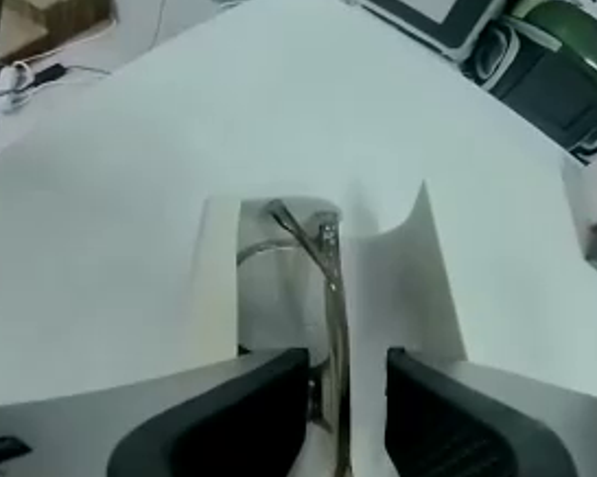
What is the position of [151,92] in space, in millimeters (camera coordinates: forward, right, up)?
(177, -88, 82)

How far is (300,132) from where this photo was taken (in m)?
0.20

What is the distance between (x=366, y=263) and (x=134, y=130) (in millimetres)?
139

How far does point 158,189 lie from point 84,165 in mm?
39

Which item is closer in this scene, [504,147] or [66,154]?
[66,154]

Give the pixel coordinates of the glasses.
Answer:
(333,285)

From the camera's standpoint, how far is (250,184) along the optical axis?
17.0 cm

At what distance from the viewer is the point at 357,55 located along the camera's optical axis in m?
0.26

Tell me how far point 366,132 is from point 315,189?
0.223 feet

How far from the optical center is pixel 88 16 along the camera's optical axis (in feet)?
3.67

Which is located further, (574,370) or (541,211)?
(541,211)

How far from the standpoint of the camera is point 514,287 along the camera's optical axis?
191 millimetres

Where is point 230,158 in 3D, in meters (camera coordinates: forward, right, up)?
(0.173, -0.037, 0.042)

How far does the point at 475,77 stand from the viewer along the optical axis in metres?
0.51

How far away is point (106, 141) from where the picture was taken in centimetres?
15.6

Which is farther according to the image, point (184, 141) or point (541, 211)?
point (541, 211)

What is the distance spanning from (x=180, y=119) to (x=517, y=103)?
1.903 ft

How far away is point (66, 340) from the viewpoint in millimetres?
116
